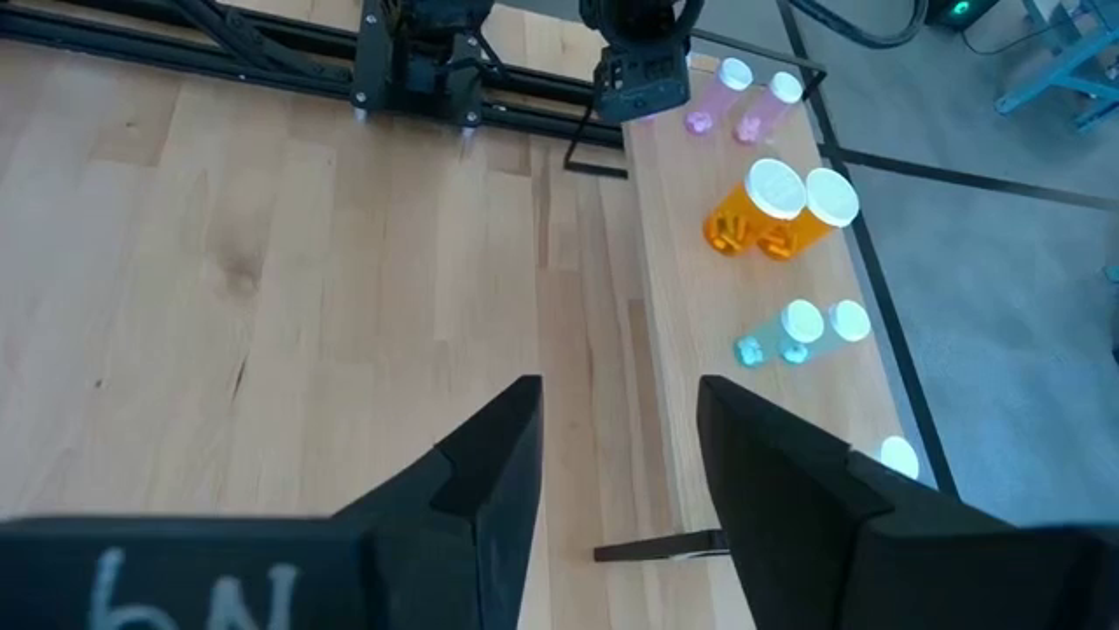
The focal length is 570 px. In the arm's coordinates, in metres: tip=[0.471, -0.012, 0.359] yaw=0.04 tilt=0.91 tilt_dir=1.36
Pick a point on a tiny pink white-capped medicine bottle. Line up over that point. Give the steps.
Tiny pink white-capped medicine bottle: at (731, 79)
Going straight down, the gripper lands at: (423, 568)
Error right in the image ~ 0.178 m
Error up in the image ~ 0.336 m
Image right, in the arm's axes = (cos(yaw), sin(yaw)) = (cos(0.04), sin(0.04)) = (0.999, 0.040)
Image up, in the arm's axes = (-sin(yaw), cos(yaw)) = (-0.040, 0.999)
Move = error right * image right + error up * image up = 0.178 * (0.999, 0.040) + 0.336 * (-0.040, 0.999) = (0.164, 0.343) m
New position = tip + move = (0.471, -0.012) + (0.164, 0.343) = (0.635, 0.331) m
Distance to move = sqrt(0.164**2 + 0.343**2) = 0.380 m
Lined up to begin with (within 0.02 m)? 0.380 >= 0.02, so no
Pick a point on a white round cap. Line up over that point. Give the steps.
White round cap: at (775, 186)
Going straight down, the gripper lands at: (423, 568)
Error right in the image ~ 0.192 m
Error up in the image ~ 0.229 m
Image right, in the arm's axes = (cos(yaw), sin(yaw)) = (cos(0.04), sin(0.04)) = (0.999, 0.040)
Image up, in the arm's axes = (-sin(yaw), cos(yaw)) = (-0.040, 0.999)
Move = error right * image right + error up * image up = 0.192 * (0.999, 0.040) + 0.229 * (-0.040, 0.999) = (0.183, 0.236) m
New position = tip + move = (0.471, -0.012) + (0.183, 0.236) = (0.654, 0.224) m
Distance to move = sqrt(0.183**2 + 0.236**2) = 0.299 m
Lined up to begin with (within 0.02 m)? 0.299 >= 0.02, so no
